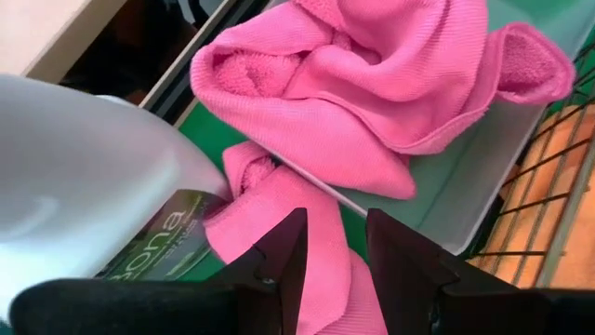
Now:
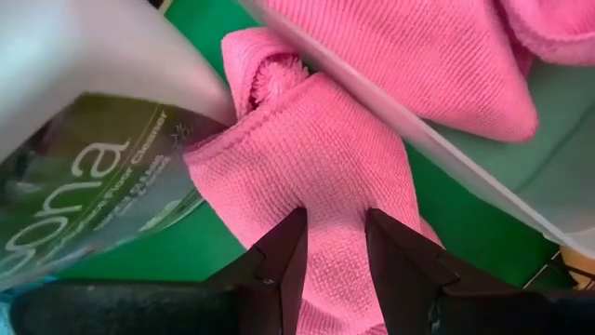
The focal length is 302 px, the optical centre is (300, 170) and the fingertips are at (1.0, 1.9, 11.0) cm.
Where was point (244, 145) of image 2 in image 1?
[238, 213]
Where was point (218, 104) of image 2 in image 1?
[223, 189]
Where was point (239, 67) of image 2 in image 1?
[234, 168]
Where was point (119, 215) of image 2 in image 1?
[166, 257]
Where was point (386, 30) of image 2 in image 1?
[314, 146]
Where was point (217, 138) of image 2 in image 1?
[224, 209]
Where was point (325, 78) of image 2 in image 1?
[285, 169]
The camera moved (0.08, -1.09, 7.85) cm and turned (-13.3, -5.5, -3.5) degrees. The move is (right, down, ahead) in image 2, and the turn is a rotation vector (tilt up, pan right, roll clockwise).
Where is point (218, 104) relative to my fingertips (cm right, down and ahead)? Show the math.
In image 1: (223, 189)
Lens distortion: small
With the camera's turn undone = (223, 189) rotated by (13.3, 5.5, 3.5) degrees = (254, 115)
Parallax in x = 254 − 218 = 36 px
Pixels from centre = 254 − 300 = -46 px
Depth = (focal length × move right − pixels from centre × move ahead) / parallax = (302 × 0.08 − (-46) × 7.85) / 36 = (24.16 − (-361.1)) / 36 = 385.26 / 36 = 10.7 cm
Right of the camera = (x − centre x) × depth / focal length = (218 − 300) × 10.7 / 302 = -2.9 cm
Down from the camera = (y − centre y) × depth / focal length = (104 − 170) × 10.7 / 302 = -2.3 cm
From the fingertips = (right, down, depth) − fingertips = (-2.9, -2.3, 10.7) − (1.0, 1.9, 11.0) = (-3.9, -4.2, -0.3) cm
Between the fingers? no
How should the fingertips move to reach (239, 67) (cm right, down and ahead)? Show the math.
In image 1: (234, 168)
Lens distortion: small
With the camera's turn undone = (234, 168) rotated by (13.3, 5.5, 3.5) degrees = (265, 94)
Parallax in y = 94 − 67 = 27 px
Pixels from centre = 94 − 170 = -76 px
Depth = (focal length × move down − pixels from centre × move ahead) / parallax = (302 × (-1.09) − (-76) × 7.85) / 27 = (-329.18 − (-596.6)) / 27 = 267.42 / 27 = 9.9 cm
Right of the camera = (x − centre x) × depth / focal length = (239 − 300) × 9.9 / 302 = -2.0 cm
Down from the camera = (y − centre y) × depth / focal length = (67 − 170) × 9.9 / 302 = -3.4 cm
From the fingertips = (right, down, depth) − fingertips = (-2.0, -3.4, 9.9) − (1.0, 1.9, 11.0) = (-3.0, -5.3, -1.1) cm
Between the fingers? no
